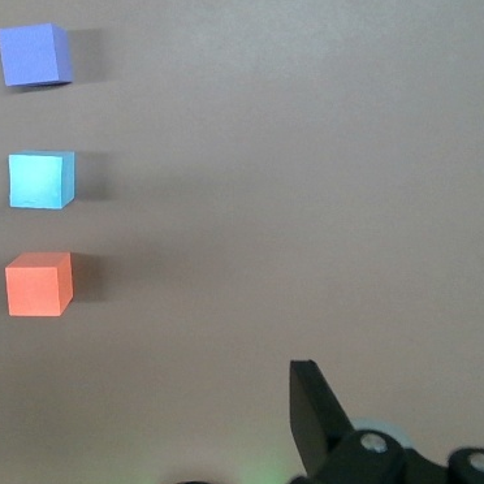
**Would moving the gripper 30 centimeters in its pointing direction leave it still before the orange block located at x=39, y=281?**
Yep.

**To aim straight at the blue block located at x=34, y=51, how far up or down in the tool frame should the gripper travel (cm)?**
Up by 16.0 centimeters.

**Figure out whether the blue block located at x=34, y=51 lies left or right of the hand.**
Left.

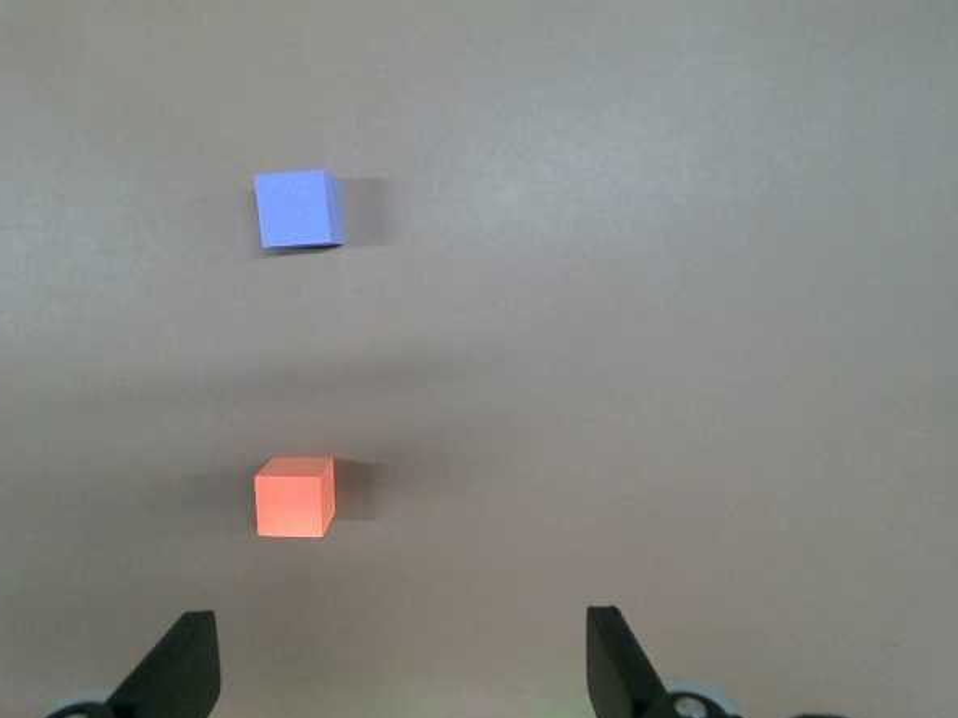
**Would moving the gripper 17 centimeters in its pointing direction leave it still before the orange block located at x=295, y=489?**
Yep.

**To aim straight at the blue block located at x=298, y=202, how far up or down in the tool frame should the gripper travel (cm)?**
Up by 17.5 centimeters.

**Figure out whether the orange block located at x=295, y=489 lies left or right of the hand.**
Left.

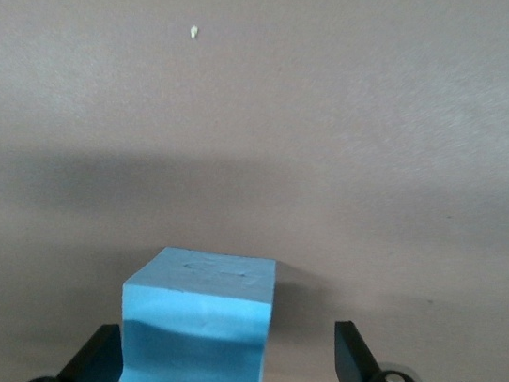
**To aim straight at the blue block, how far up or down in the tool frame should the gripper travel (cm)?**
Up by 2.0 centimeters.

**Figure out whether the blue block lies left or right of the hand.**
Left.

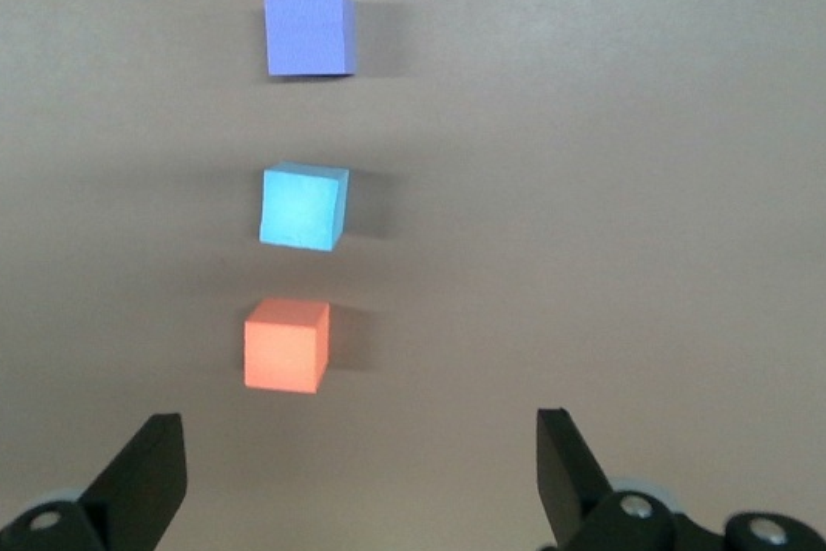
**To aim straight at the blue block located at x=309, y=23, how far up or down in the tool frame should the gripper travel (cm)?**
Up by 16.1 centimeters.

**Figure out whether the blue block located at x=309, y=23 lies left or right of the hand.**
Left.

